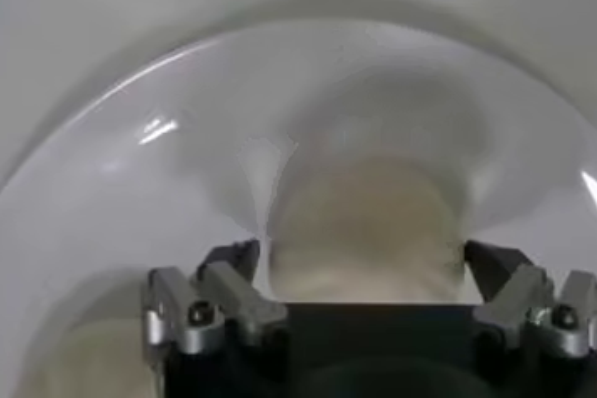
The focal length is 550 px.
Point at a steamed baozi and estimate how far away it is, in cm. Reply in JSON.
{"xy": [363, 230], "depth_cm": 22.6}
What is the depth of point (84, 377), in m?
0.228
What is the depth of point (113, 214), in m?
0.234
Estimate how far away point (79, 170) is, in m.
0.229
